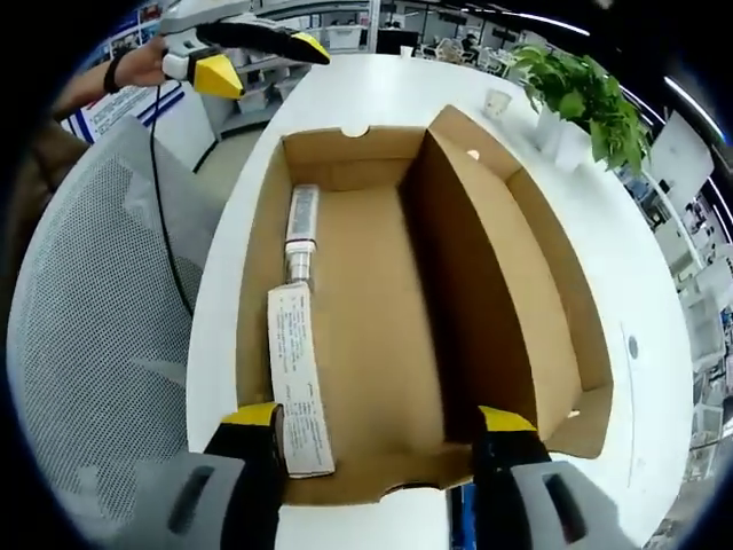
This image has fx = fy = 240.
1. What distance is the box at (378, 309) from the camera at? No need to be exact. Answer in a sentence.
The range from the camera to the box at (378, 309) is 212 mm.
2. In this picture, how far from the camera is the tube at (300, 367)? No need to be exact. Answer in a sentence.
Looking through the camera, the tube at (300, 367) is about 130 mm away.
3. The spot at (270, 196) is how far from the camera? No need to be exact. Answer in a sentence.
The camera sees the spot at (270, 196) at a depth of 178 mm.
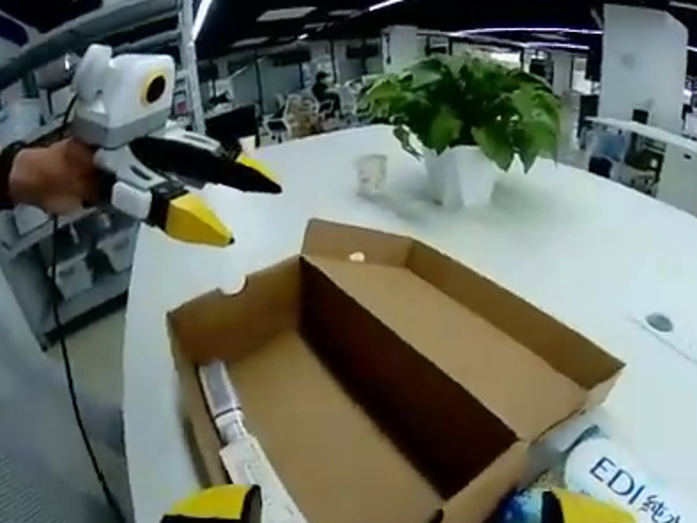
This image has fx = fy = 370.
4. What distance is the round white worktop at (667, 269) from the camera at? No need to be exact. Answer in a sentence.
The range from the camera to the round white worktop at (667, 269) is 450 mm.
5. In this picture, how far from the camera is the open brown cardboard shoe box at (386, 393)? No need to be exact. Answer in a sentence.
Looking through the camera, the open brown cardboard shoe box at (386, 393) is about 289 mm away.
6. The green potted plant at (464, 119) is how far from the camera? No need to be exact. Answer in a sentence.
The camera sees the green potted plant at (464, 119) at a depth of 588 mm.
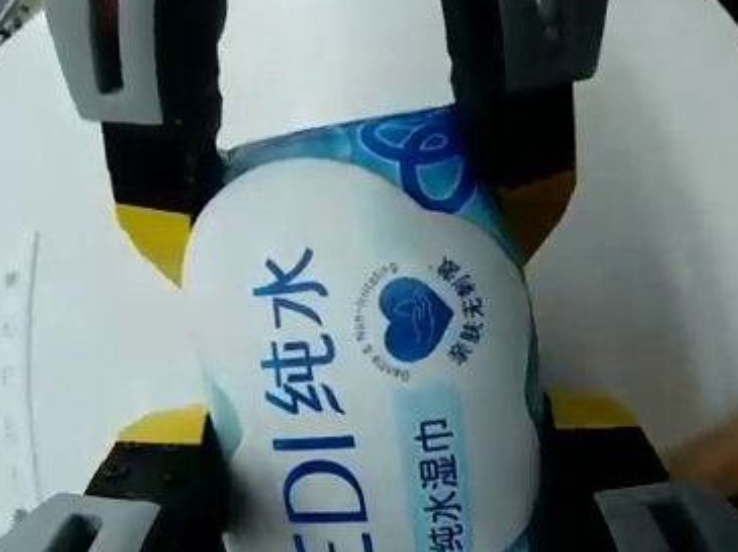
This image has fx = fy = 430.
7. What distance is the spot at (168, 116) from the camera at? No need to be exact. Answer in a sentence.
The range from the camera to the spot at (168, 116) is 75 mm.
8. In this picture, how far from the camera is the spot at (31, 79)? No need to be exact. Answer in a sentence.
Looking through the camera, the spot at (31, 79) is about 360 mm away.
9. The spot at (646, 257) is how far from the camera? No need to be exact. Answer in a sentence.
The camera sees the spot at (646, 257) at a depth of 171 mm.
